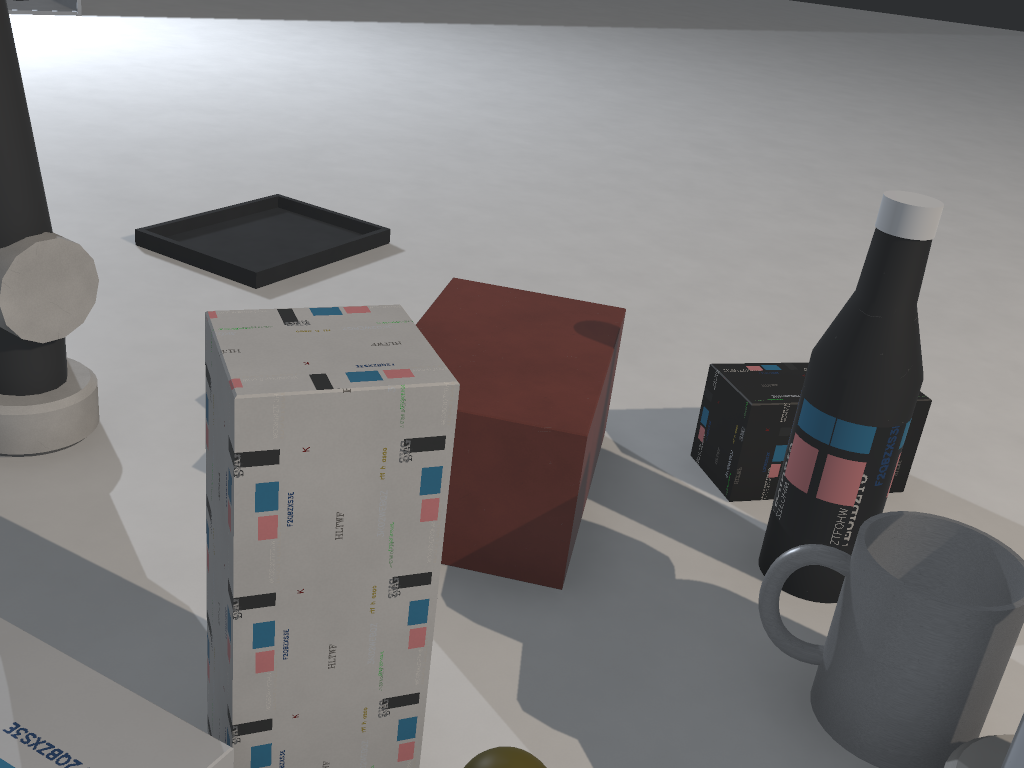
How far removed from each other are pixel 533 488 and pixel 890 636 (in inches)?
7.62

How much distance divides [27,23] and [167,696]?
188.6 cm

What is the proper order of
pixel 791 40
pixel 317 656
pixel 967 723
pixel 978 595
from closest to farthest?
pixel 317 656, pixel 967 723, pixel 978 595, pixel 791 40

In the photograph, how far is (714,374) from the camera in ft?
2.39

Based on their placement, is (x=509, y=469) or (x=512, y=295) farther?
(x=512, y=295)

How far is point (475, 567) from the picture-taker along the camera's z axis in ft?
1.99

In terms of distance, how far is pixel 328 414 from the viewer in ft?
1.14

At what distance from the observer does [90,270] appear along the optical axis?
0.65 meters

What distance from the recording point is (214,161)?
1.31 metres

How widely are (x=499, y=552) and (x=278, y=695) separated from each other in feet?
0.73

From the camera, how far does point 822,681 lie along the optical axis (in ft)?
1.73

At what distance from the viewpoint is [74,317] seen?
65.3 centimetres

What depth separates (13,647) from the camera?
0.41 metres

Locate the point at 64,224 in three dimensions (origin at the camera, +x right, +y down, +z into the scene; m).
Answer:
(-0.435, -0.155, 1.048)

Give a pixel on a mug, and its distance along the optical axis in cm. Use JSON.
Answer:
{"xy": [904, 640], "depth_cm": 47.8}

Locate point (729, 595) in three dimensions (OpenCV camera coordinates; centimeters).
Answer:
(12.4, 12.1, 61.7)

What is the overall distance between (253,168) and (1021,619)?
1053mm

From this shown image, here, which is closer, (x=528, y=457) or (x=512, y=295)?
(x=528, y=457)

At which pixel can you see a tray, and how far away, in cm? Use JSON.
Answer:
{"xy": [262, 239], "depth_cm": 106.7}
